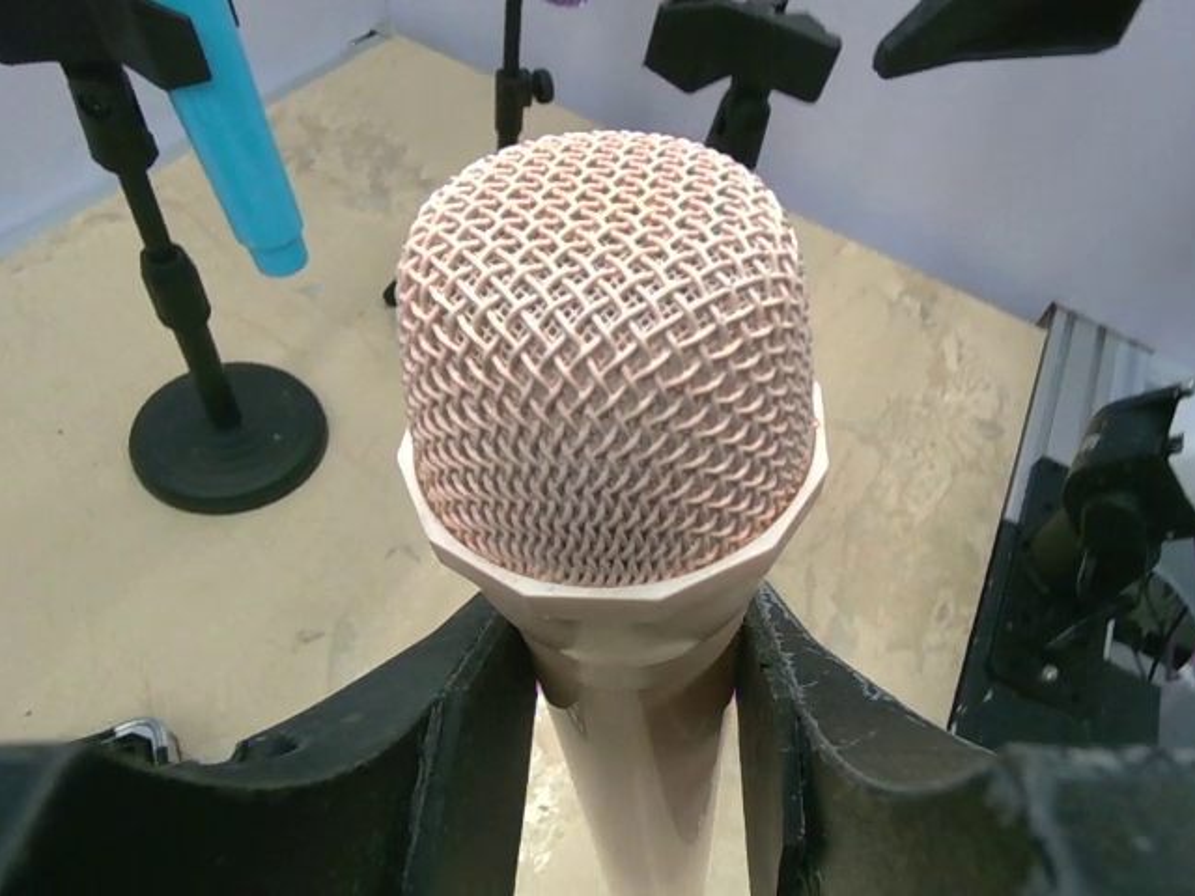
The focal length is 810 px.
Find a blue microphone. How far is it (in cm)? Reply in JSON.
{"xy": [221, 103], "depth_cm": 31.4}
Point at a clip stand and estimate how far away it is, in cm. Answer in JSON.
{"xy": [230, 424], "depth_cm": 48.2}
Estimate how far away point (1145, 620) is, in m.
0.538
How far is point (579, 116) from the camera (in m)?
0.793
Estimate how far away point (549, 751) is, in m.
0.428
